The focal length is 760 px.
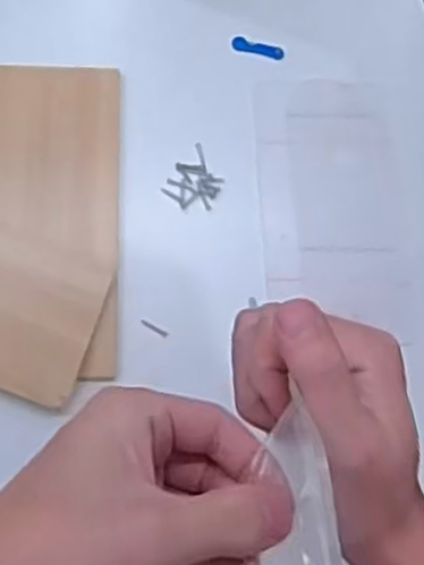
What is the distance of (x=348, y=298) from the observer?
2.739 feet

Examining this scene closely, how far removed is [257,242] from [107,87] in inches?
9.49

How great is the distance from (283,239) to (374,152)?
0.141 m

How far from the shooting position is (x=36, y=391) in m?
0.752

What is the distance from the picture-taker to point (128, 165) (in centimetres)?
82.8

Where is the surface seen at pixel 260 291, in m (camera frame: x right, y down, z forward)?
(0.049, 0.007, 0.826)

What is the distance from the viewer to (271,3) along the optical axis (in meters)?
0.882

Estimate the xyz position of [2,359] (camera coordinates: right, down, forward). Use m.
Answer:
(-0.208, 0.076, 0.757)

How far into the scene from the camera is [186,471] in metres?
0.344

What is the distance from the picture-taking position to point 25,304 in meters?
0.770

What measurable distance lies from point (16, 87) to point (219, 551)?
643 millimetres

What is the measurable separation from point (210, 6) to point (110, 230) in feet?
0.995

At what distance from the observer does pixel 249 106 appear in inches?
33.70

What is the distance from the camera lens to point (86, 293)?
0.771 metres

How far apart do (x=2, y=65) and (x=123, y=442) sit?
0.631 metres

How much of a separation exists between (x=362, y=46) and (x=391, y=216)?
0.673ft

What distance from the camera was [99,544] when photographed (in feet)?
0.913

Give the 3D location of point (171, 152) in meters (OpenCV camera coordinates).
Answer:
(-0.044, -0.145, 0.839)
